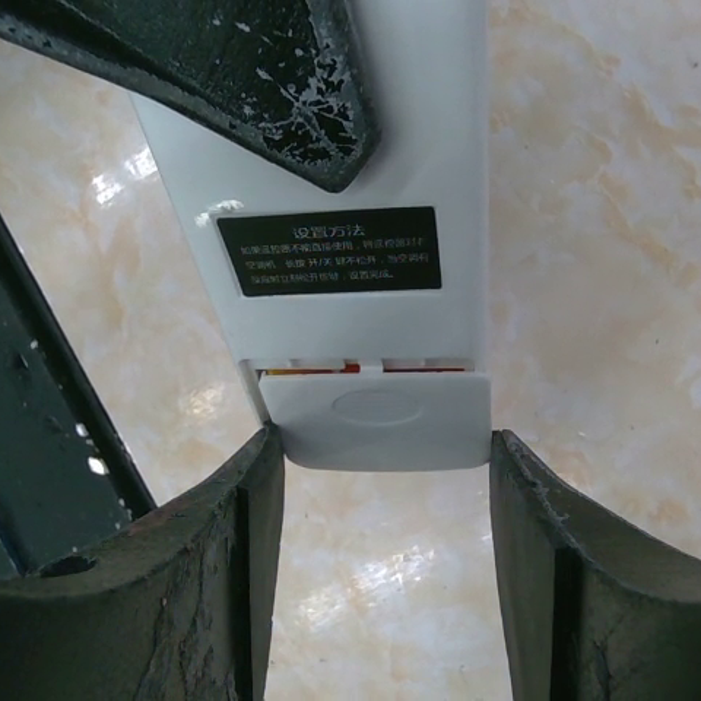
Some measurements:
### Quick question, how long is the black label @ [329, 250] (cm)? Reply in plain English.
Around 3.7 cm long.

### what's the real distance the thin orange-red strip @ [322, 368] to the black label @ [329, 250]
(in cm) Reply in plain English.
Approximately 3.0 cm.

